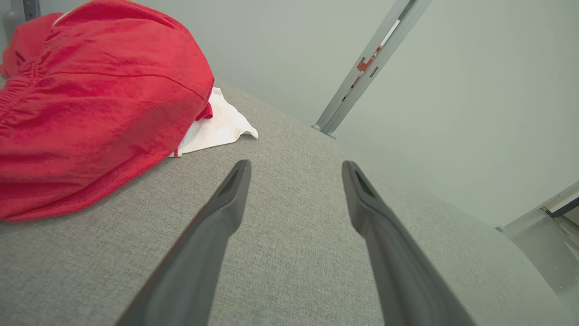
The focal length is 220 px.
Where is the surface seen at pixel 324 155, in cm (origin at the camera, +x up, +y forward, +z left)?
(0.0, 37.7, -6.0)

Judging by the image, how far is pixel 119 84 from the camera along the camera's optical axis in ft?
0.562

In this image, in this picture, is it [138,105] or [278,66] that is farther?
[278,66]

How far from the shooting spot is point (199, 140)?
26.2 centimetres

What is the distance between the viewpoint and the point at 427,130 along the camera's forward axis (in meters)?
0.750

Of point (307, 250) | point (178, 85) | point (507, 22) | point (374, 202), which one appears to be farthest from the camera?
point (507, 22)

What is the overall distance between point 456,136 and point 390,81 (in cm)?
32.5

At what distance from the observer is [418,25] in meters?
0.582

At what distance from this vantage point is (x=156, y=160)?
0.205 meters

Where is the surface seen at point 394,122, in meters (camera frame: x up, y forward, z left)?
(0.116, 0.746, -0.356)

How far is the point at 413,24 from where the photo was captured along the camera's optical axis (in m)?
0.582

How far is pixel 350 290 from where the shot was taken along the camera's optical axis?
21.5 cm

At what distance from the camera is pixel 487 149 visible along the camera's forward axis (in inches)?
30.14

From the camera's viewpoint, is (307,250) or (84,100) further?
(307,250)

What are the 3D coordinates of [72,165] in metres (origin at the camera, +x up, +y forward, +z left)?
(-0.006, 0.138, 0.141)

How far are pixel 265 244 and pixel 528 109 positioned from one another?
943mm

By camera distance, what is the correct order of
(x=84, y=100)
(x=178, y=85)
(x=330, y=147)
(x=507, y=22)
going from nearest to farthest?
(x=84, y=100), (x=178, y=85), (x=330, y=147), (x=507, y=22)

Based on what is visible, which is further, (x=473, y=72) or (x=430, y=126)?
(x=430, y=126)

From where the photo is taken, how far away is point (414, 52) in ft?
2.035

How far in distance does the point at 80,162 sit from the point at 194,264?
0.459 ft

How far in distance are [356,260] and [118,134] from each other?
0.252 metres

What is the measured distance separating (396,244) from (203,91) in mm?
231

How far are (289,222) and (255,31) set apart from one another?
0.590m
